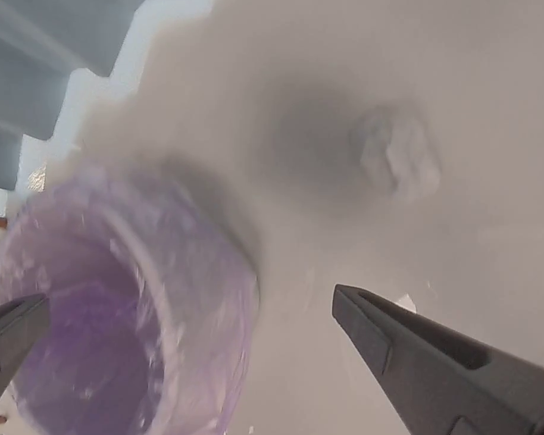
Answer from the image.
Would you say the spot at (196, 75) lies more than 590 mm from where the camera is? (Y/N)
N
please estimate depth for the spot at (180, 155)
466 mm
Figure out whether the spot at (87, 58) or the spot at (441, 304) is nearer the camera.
the spot at (441, 304)
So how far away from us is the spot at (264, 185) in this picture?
426 mm
